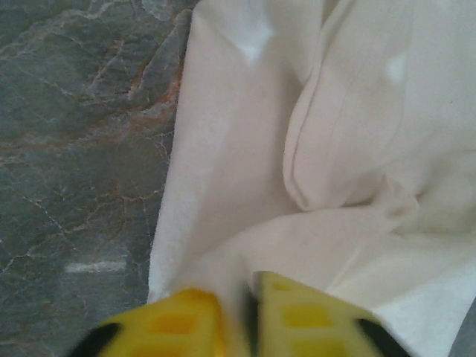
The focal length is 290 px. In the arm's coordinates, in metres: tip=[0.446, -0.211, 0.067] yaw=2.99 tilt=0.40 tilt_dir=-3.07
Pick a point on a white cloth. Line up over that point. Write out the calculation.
White cloth: at (323, 170)
Going straight down, the gripper lands at: (204, 230)
Gap right in the picture ≈ 0.056 m
Gap up in the picture ≈ 0.021 m
Picture right, in the arm's axes = (cos(yaw), sin(yaw)) = (cos(2.99), sin(2.99)) = (-0.989, 0.151)
Picture up, in the arm's axes = (-sin(yaw), cos(yaw)) = (-0.151, -0.989)
Move = gap right × picture right + gap up × picture up = 0.056 × (-0.989, 0.151) + 0.021 × (-0.151, -0.989) = (-0.059, -0.012) m
New position = tip + move = (0.446, -0.211) + (-0.059, -0.012) = (0.387, -0.223) m
Distance to move = √((-0.059)² + (-0.012)²) = 0.060 m
Lined up before the move (within 0.02 m)? 0.060 ≥ 0.02, so no
